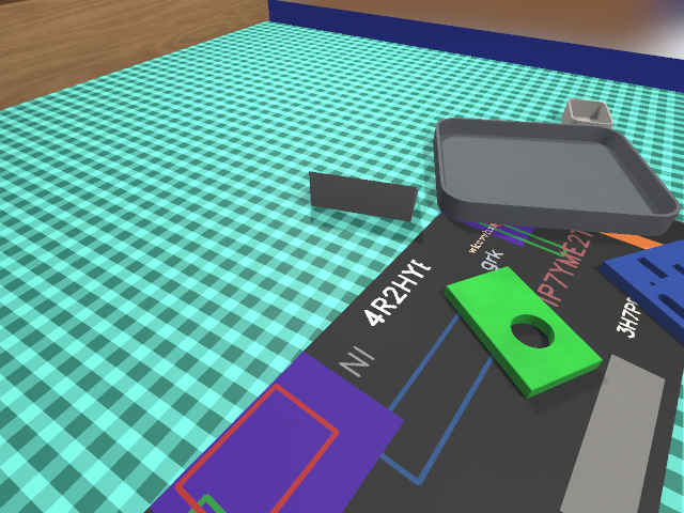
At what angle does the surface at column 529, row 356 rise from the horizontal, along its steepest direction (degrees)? 0
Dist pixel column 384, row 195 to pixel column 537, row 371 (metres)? 0.226
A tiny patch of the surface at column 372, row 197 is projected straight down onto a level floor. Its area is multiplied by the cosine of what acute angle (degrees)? 90
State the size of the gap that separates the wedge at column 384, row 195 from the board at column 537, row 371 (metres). 0.106
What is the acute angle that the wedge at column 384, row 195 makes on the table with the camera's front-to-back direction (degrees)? 75
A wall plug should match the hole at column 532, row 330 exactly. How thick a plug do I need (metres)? 0.034
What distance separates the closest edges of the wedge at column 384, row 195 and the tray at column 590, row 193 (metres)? 0.021
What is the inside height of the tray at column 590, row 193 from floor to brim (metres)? 0.022
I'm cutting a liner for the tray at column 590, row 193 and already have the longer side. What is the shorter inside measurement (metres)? 0.205
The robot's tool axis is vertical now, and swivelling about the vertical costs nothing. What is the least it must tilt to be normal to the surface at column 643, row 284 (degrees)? 0
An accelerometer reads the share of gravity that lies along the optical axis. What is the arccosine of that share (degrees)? 48
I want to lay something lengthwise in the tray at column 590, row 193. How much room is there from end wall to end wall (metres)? 0.242
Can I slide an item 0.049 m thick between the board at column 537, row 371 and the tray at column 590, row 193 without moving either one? Yes
